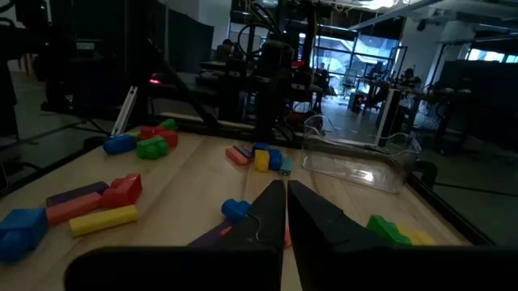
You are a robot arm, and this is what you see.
Quick one: fingertip distance to the red block @ [121, 196]? 335 mm
Quick one: fingertip distance to the yellow block @ [95, 221]? 319 mm
